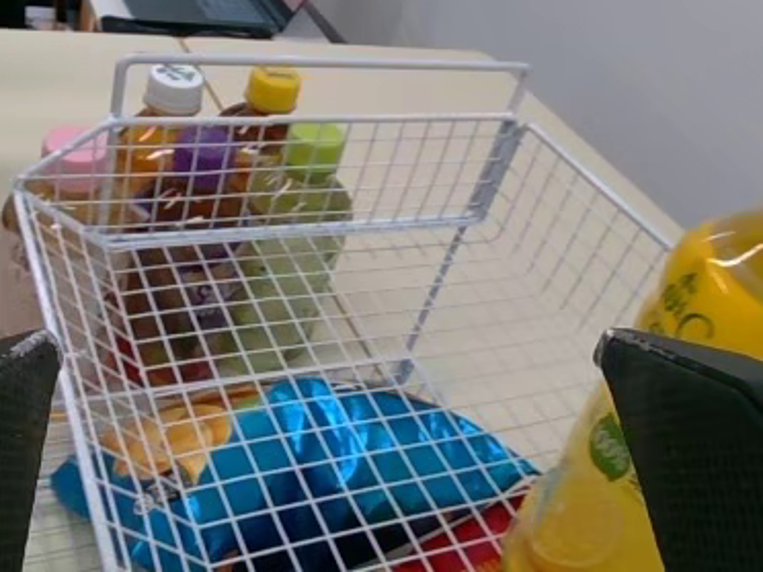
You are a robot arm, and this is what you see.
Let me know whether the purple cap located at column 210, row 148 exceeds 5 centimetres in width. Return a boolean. false
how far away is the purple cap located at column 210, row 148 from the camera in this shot approx. 38.3 centimetres
